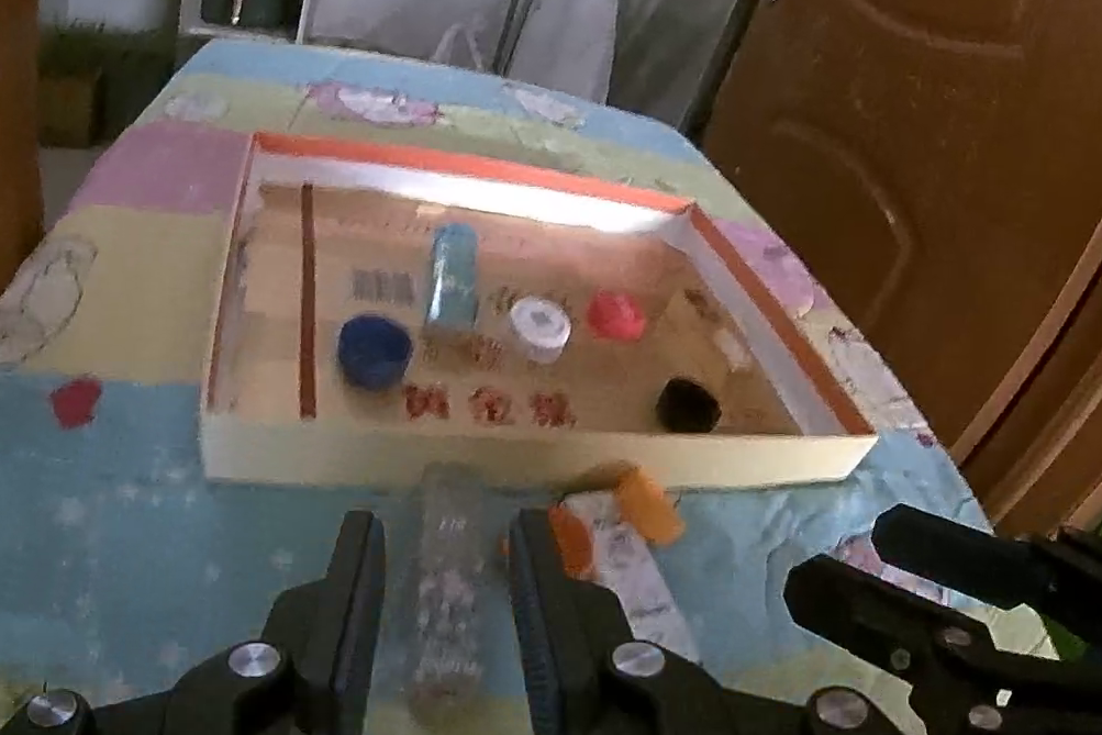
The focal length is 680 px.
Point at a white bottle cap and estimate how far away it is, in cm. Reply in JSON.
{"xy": [542, 324], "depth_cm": 30.7}
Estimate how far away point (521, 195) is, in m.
0.416
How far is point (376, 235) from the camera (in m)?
0.356
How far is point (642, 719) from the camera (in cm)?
7.1
